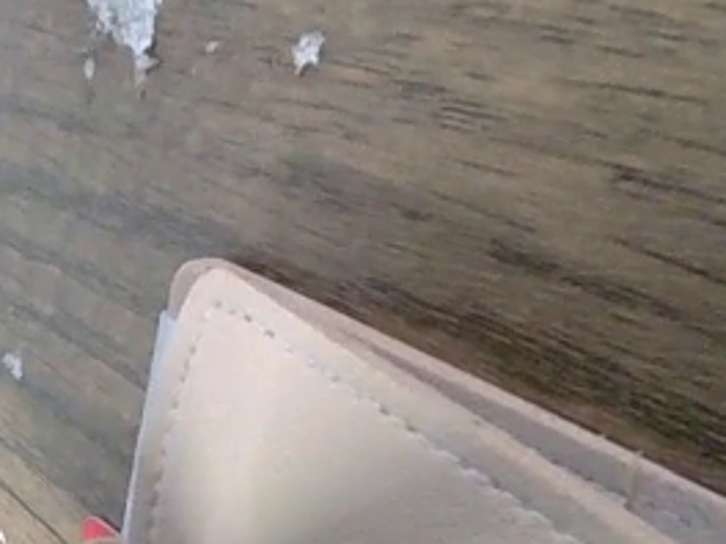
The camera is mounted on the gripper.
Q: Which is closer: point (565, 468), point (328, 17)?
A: Point (565, 468).
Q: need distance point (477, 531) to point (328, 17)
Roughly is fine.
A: Approx. 2 inches.
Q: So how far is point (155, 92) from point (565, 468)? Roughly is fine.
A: Approx. 3 inches.
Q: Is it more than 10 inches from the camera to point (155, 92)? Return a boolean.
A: False
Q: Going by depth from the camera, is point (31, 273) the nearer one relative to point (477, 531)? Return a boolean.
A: False
